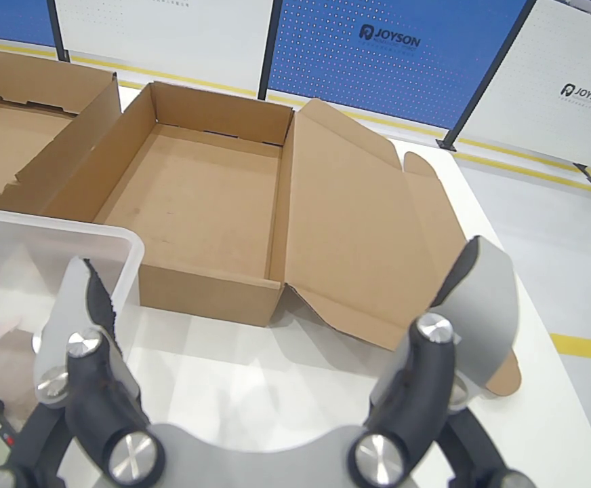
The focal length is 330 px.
[request] please estimate depth for the surface at 51,15
I need it in m. Answer in JSON.
[reply] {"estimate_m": 1.93}
[request] Determine whether the surface at 18,104 or the surface at 426,70 is closer to the camera. Answer in JSON.
[reply] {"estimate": "surface at 18,104"}
[request] Quick one: depth of the surface at 481,193 in m? Answer in JSON.
[reply] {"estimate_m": 2.08}
[request] Using depth, how far is the surface at 18,104 from the surface at 10,218 in m? Answer in JSON.
[reply] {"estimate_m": 0.37}
[request] What's the distance to the surface at 1,43 from the camera position in m? Answer in JSON.
[reply] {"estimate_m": 2.03}
[request] Estimate depth: the surface at 10,218. I need it in m. Answer in JSON.
[reply] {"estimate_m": 0.20}
